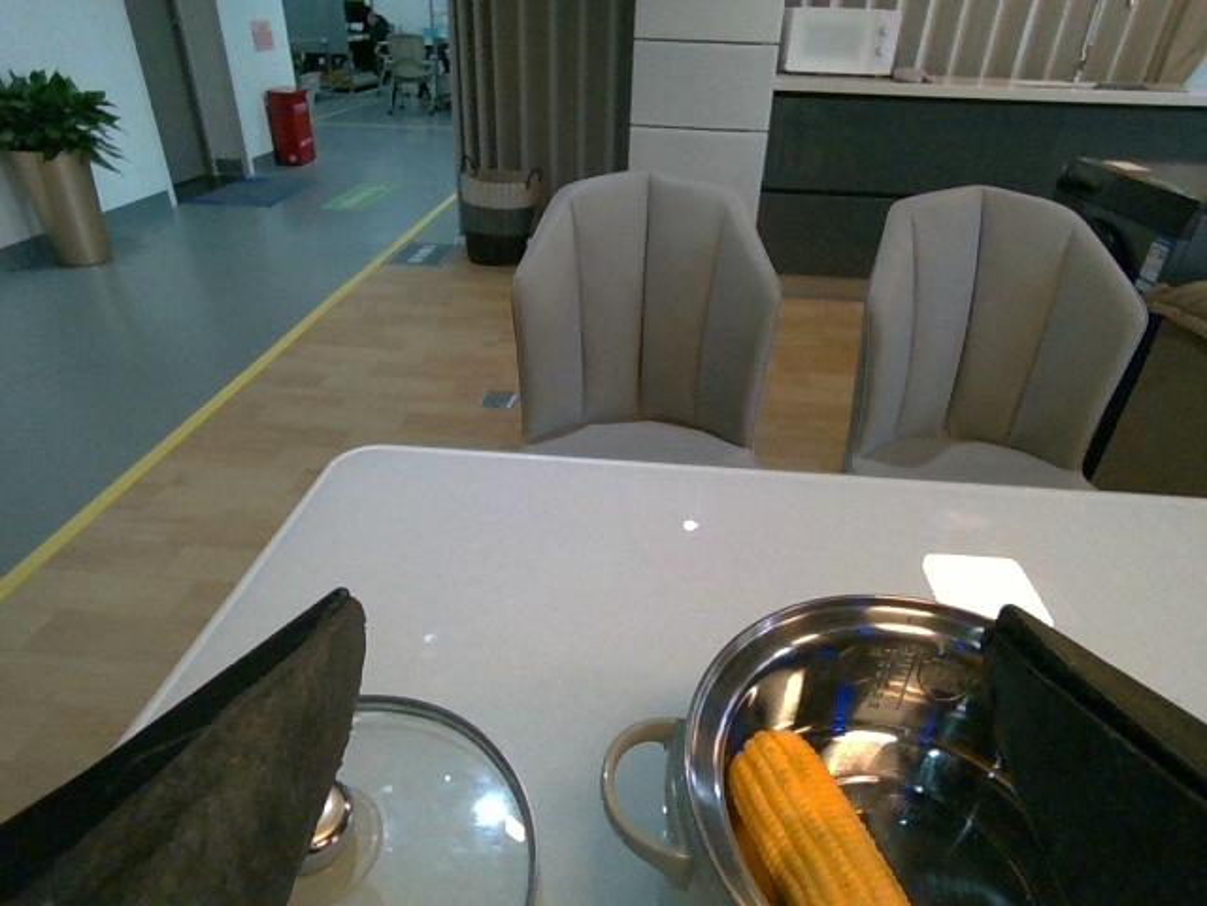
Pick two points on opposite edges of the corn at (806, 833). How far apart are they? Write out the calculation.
True size ≈ 4.6 cm
Opposite edges: (764, 860), (851, 807)
Size in pixels = sqrt((851 - 764)^2 + (860 - 807)^2) = 102 px
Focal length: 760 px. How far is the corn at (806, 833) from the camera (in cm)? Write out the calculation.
Depth = focal length * true size / size in pixels = 760 * 4.6 / 102 = 34.3 cm
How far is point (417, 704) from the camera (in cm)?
53.5
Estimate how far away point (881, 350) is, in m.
1.361
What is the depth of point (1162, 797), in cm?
7.2
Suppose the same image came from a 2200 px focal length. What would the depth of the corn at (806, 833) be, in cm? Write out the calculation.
Depth = focal length * true size / size in pixels = 2200 * 4.6 / 102 = 99.2 cm
